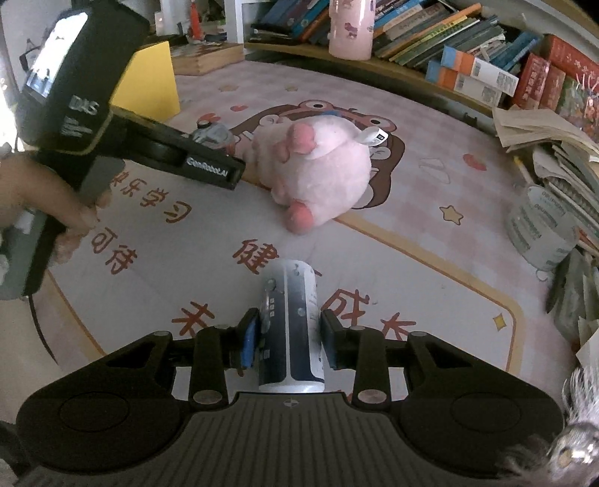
<question>Is the spot at pixel [411, 240] nearer than 15 centimeters to the camera or not?</question>
<answer>No.</answer>
<question>Is the spot at pixel [192, 442] nearer than 6.2 centimeters to the camera or not?</question>
<answer>Yes.</answer>
<question>Is the spot at pixel [300, 72] nearer than 79 centimeters to the camera or not?</question>
<answer>Yes.</answer>
